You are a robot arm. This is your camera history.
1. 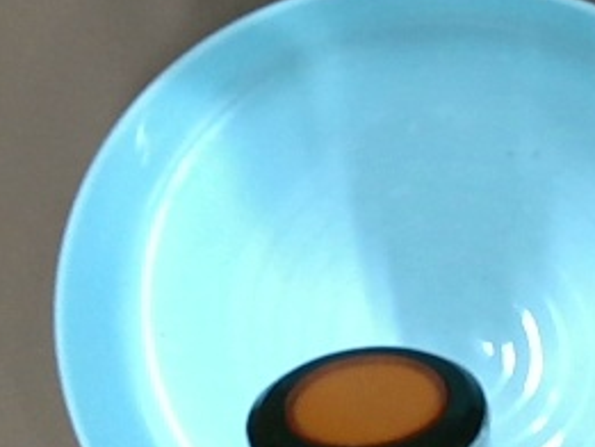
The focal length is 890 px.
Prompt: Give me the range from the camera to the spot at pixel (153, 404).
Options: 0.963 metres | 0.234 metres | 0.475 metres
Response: 0.234 metres

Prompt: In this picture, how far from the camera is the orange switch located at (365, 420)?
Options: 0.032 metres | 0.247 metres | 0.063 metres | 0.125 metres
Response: 0.125 metres

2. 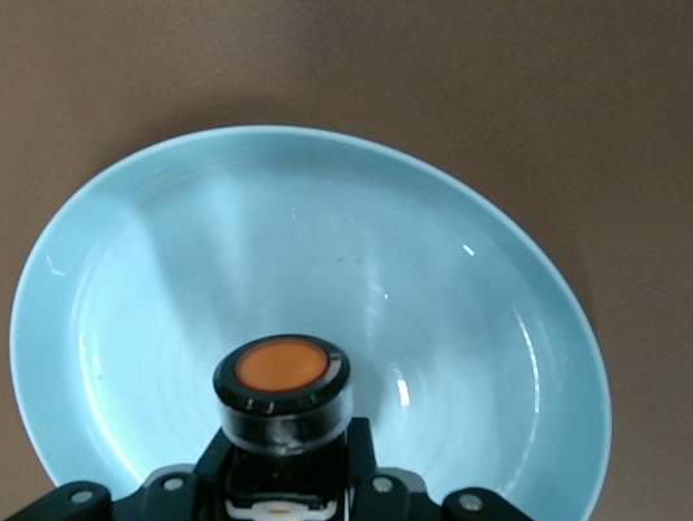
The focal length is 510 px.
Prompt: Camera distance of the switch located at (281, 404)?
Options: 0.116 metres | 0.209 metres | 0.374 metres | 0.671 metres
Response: 0.116 metres

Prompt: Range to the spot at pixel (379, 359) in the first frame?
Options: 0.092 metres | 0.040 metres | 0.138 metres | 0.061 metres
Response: 0.138 metres

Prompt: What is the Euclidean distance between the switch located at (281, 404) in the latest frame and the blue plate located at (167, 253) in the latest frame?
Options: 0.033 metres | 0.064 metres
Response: 0.064 metres

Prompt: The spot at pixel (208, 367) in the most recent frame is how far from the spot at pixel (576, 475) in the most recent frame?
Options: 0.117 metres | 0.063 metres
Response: 0.117 metres

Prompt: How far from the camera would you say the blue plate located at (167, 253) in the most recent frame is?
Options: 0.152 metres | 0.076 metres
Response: 0.152 metres

